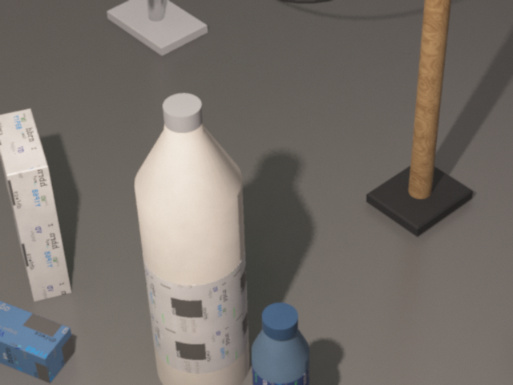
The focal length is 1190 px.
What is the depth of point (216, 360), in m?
1.061
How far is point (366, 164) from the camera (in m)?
1.335
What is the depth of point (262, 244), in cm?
124.5
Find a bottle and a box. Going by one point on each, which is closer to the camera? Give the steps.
Bottle: pixel (280, 349), depth ≈ 98.4 cm
Box: pixel (33, 205), depth ≈ 111.0 cm
Compare the depths: 98.4 < 111.0
Answer: bottle
